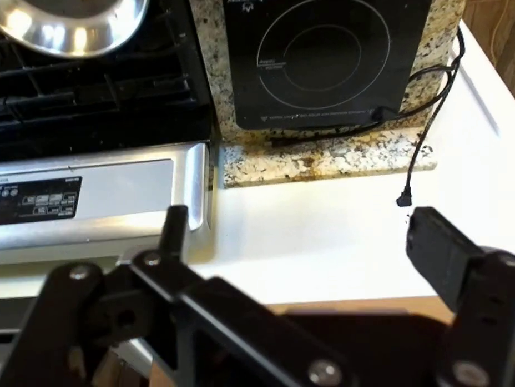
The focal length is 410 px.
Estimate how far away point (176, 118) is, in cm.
78.2
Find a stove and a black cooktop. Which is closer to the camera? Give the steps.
Stove: at (41, 152), depth ≈ 78.6 cm
Black cooktop: at (324, 40), depth ≈ 61.5 cm
Compare the depths: 61.5 < 78.6
Closer: black cooktop
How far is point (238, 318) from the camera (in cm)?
8.5
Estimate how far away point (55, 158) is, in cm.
74.3
